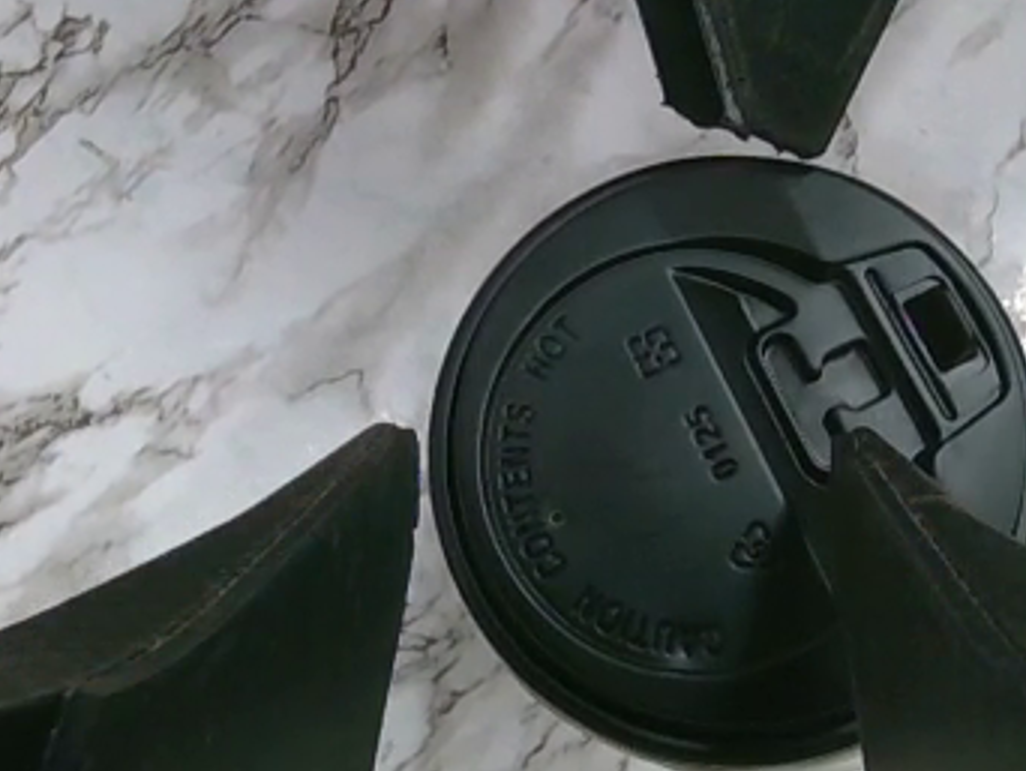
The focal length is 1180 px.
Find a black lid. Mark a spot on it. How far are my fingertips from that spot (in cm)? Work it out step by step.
Where the fingertips would meet: pixel (620, 459), depth: about 14.9 cm
Black lid: pixel (658, 364), depth: about 15.8 cm
Ahead = object depth - fingertip depth = 15.8 - 14.9 = 0.9 cm
Right of the fingertips: about 0.5 cm
Down from the fingertips: about -1.2 cm
Straight-line distance = sqrt(ahead^2 + right^2 + down^2) = sqrt(0.9^2 + 0.5^2 + (-1.2)^2) = 1.6 cm
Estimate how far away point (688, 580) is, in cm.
15.1
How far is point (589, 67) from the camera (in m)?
0.295
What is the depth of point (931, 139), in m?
0.305
